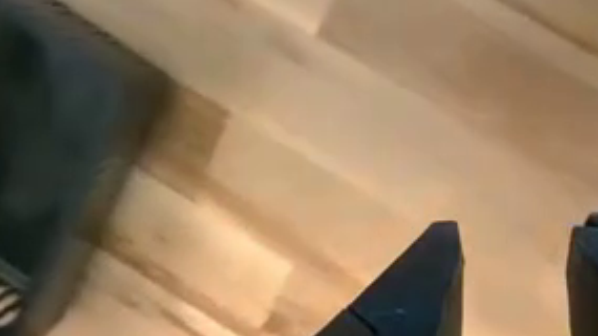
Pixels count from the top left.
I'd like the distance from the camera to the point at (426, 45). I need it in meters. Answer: 0.238 m
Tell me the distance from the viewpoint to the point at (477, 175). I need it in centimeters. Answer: 24.3 cm
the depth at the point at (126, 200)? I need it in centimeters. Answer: 30.9 cm
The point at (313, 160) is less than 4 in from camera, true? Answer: no
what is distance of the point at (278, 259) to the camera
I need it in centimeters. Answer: 28.6 cm
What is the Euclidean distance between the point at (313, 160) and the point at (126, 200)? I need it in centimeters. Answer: 8.8 cm
